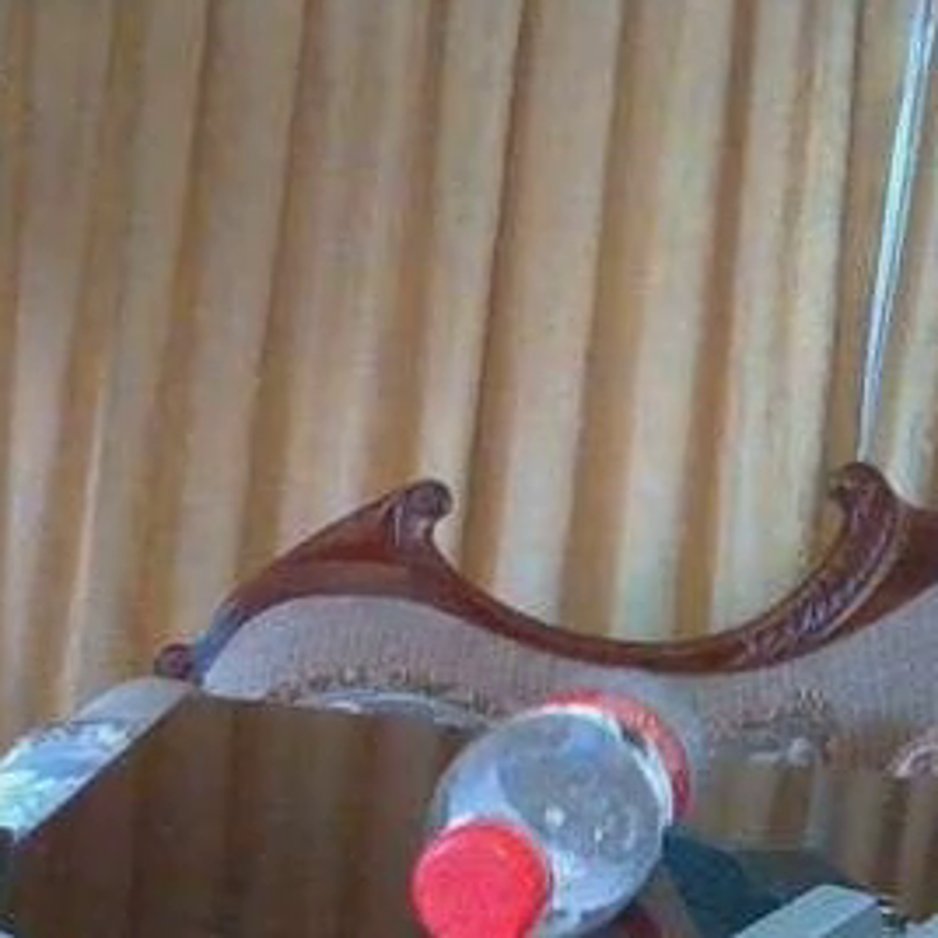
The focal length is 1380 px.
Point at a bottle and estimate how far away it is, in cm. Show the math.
Pixel: (610, 764)
Opposite edges: (447, 774), (645, 879)
Size in pixels = sqrt((645 - 447)^2 + (879 - 774)^2) = 224 px
Physical size ≈ 6.8 cm
Distance = focal length * physical size / size in pixels = 1380 * 6.8 / 224 = 41.9 cm
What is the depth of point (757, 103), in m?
2.27
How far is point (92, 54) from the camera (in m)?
2.39
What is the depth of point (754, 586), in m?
2.29
